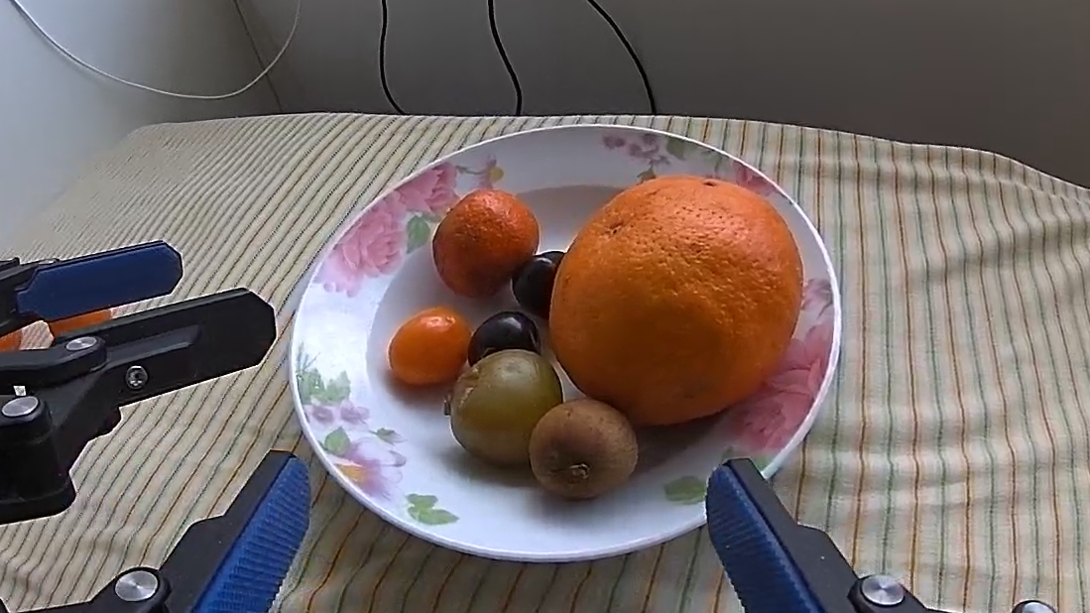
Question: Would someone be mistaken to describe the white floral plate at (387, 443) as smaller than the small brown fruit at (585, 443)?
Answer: Yes.

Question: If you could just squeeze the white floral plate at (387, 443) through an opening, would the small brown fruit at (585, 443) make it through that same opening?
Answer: Yes.

